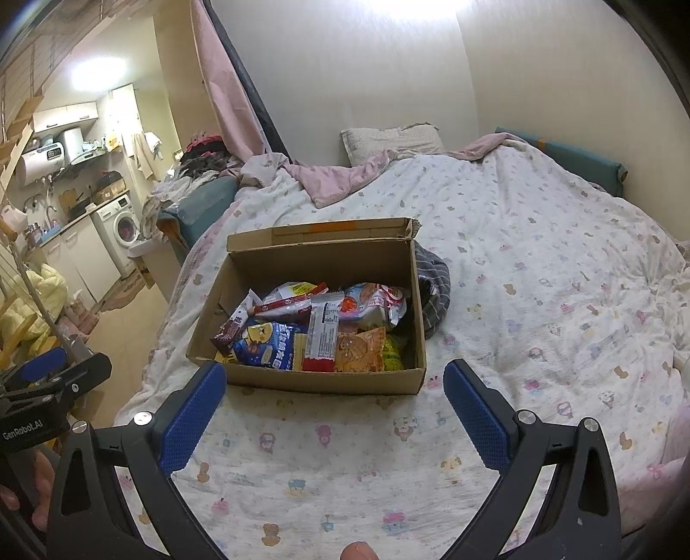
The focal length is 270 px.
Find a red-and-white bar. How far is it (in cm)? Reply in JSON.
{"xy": [321, 340], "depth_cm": 29.1}
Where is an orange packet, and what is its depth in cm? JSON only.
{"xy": [360, 351], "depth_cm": 28.0}
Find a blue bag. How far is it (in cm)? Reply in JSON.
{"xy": [268, 349], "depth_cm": 31.2}
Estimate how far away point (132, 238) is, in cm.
223.5
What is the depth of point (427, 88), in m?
1.33
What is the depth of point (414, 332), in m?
0.34
